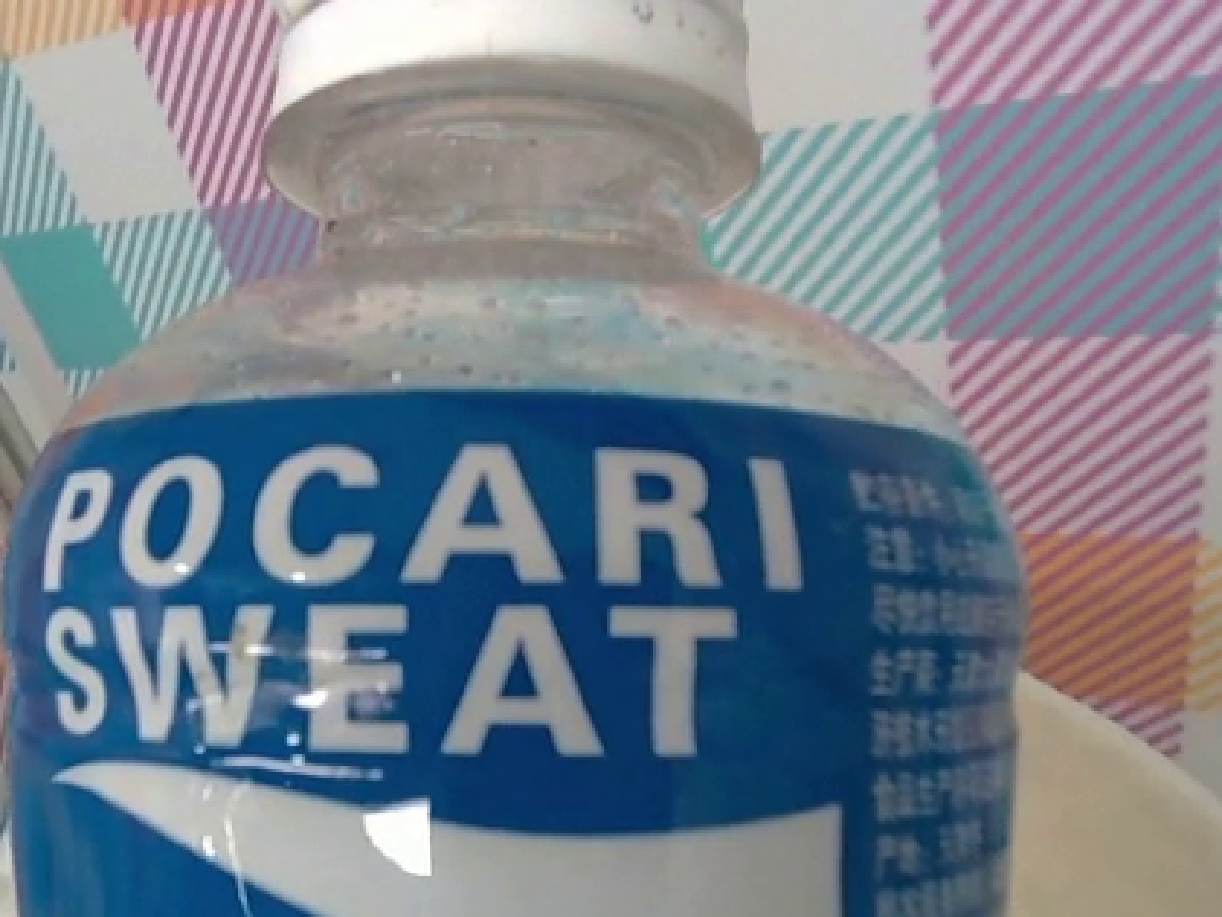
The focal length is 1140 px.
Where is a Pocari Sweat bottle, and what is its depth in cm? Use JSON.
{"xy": [515, 616], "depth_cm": 5.3}
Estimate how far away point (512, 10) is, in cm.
7.2
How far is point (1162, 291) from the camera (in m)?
0.39
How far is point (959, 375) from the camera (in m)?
0.44
